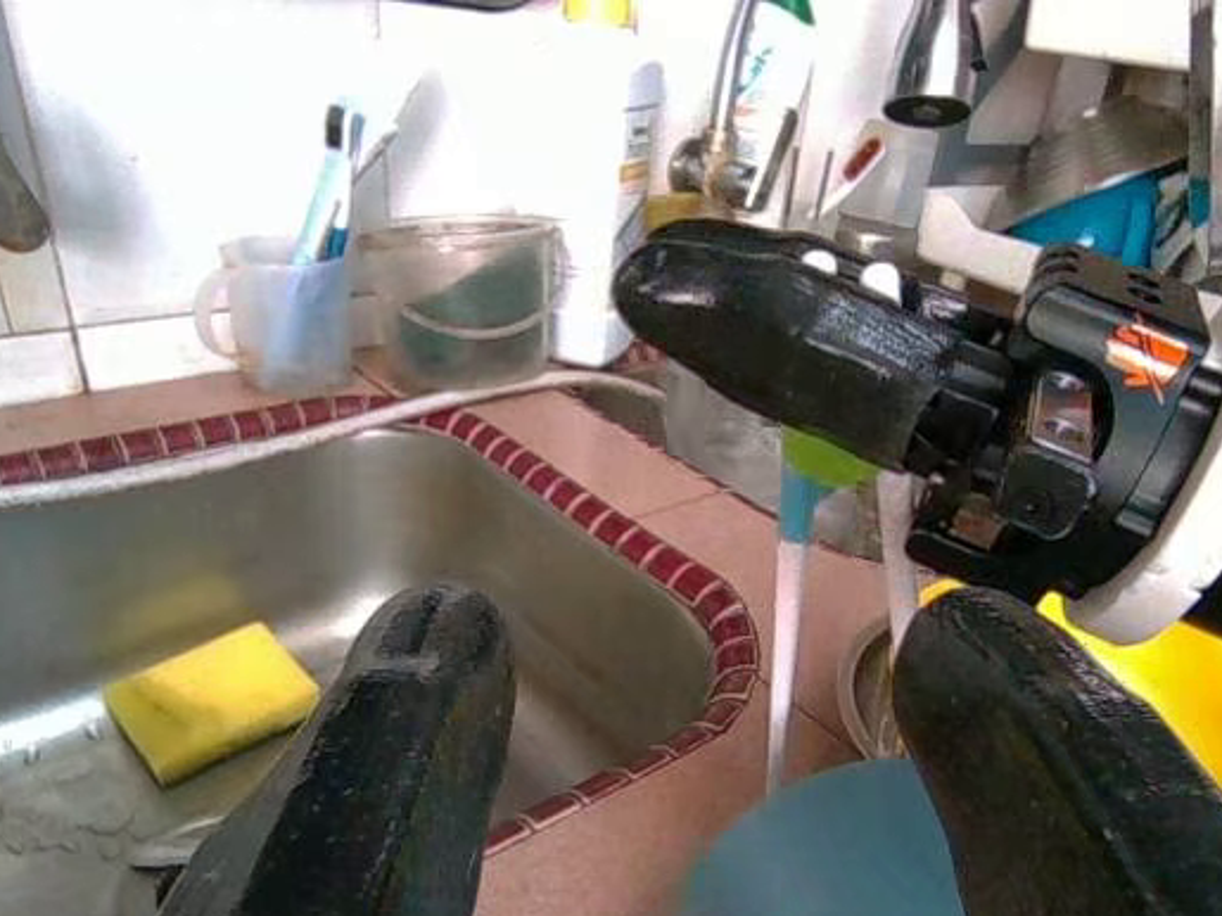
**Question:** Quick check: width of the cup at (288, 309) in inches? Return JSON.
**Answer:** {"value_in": 3.5}

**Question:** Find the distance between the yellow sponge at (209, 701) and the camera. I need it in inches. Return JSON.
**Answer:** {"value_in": 20.3}

